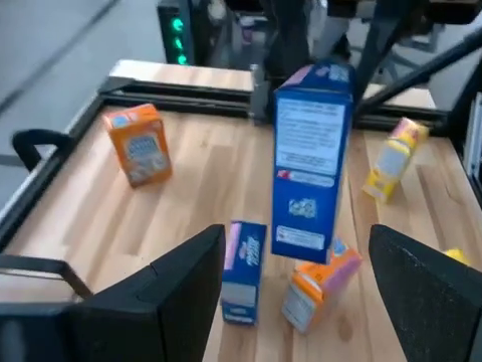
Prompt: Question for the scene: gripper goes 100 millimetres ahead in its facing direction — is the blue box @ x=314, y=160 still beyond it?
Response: No.

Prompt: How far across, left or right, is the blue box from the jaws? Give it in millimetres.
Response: 14 millimetres right.

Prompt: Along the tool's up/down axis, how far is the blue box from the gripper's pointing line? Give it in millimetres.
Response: 4 millimetres up.

